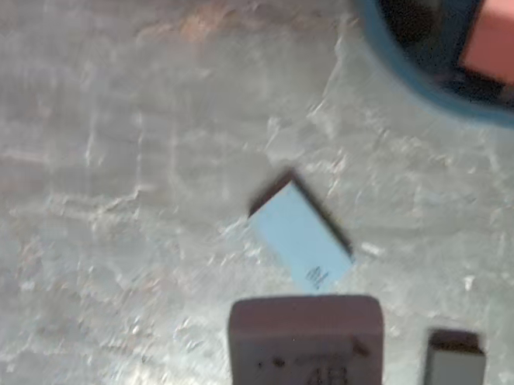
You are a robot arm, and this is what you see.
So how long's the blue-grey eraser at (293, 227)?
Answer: about 4.4 centimetres
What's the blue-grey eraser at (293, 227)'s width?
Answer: about 2.4 centimetres
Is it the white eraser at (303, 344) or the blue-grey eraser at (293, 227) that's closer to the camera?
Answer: the white eraser
